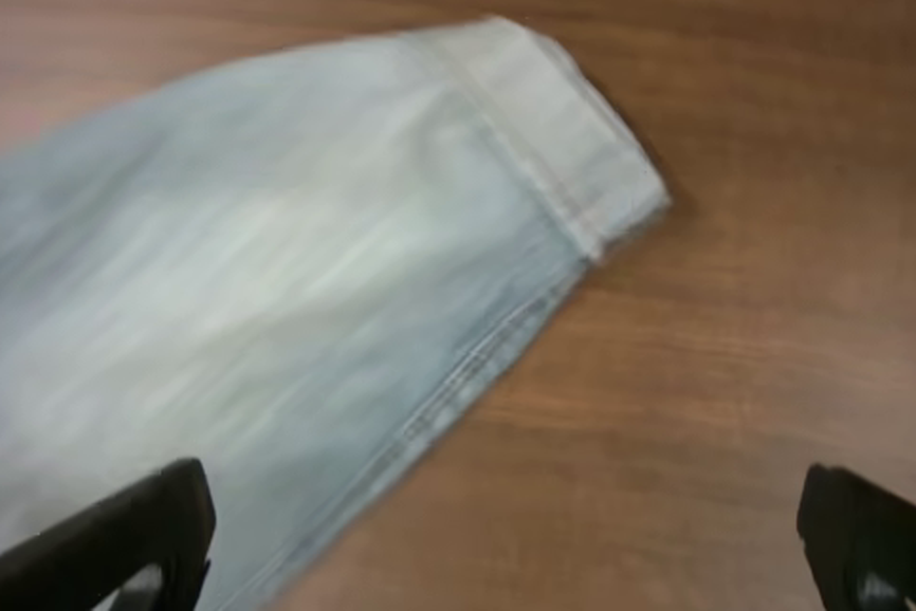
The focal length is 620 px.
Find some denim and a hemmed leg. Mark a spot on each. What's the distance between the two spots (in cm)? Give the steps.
Denim: pixel (243, 289), depth: about 22.4 cm
Hemmed leg: pixel (564, 137), depth: about 22.4 cm
Offset across the image: about 12.9 cm
Depth offset = 22.4 - 22.4 = 0.0 cm
Distance = sqrt(offset across the image^2 + depth offset^2) = sqrt(12.9^2 + 0.0^2) = 12.9 cm
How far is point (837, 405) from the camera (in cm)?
22.1
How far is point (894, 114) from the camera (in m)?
0.23
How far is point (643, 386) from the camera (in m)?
0.22
